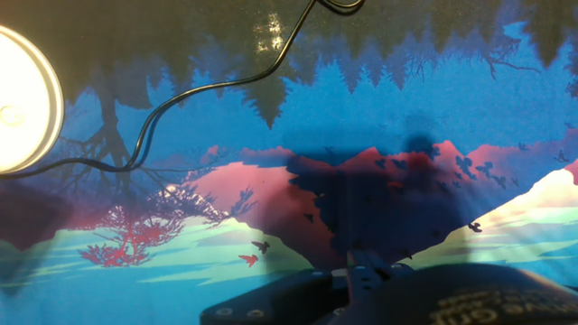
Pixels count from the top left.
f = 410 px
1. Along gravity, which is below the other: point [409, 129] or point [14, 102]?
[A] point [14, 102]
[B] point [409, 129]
[B] point [409, 129]
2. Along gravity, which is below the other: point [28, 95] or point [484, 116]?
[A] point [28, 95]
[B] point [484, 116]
[B] point [484, 116]
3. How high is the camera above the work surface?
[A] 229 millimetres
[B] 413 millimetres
[B] 413 millimetres
